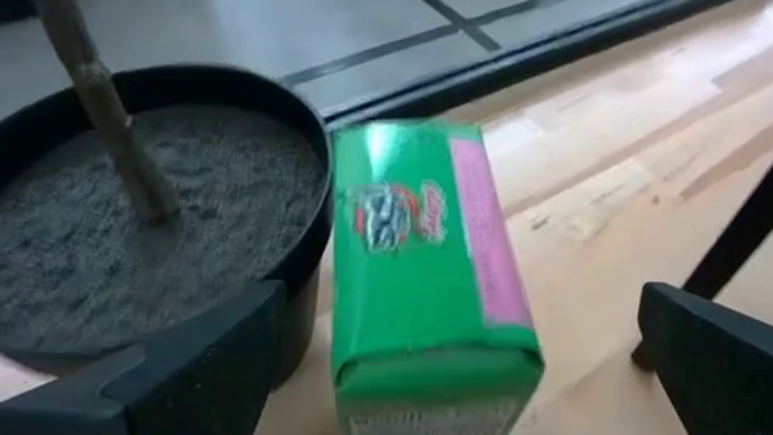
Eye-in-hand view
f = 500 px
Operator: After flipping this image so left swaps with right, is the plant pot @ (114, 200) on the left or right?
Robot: right
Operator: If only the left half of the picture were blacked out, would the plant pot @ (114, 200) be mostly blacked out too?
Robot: yes
